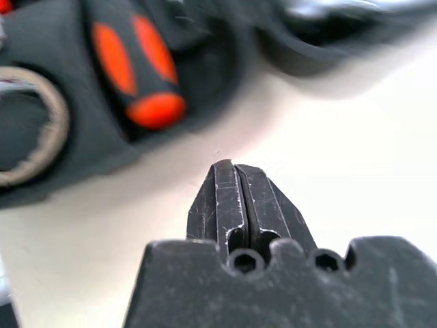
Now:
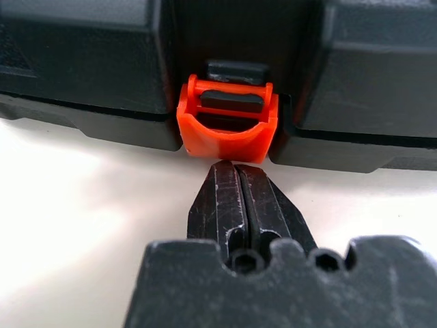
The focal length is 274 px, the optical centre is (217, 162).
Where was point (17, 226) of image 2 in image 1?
out of view
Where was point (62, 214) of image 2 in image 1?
out of view
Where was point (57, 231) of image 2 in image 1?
out of view
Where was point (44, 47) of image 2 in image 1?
out of view
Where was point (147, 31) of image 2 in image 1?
out of view
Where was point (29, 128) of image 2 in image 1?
out of view
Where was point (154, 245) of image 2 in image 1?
on the gripper
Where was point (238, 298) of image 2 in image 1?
on the gripper
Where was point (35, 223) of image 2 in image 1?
out of view
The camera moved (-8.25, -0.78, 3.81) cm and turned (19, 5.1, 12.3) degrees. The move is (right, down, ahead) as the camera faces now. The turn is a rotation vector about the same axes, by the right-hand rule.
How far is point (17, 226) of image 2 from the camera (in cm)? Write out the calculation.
Match in image 1: out of view, so can't triangulate
Depth ≈ 10.3 cm
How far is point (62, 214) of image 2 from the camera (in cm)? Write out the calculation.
Match in image 1: out of view, so can't triangulate
Depth ≈ 10.4 cm
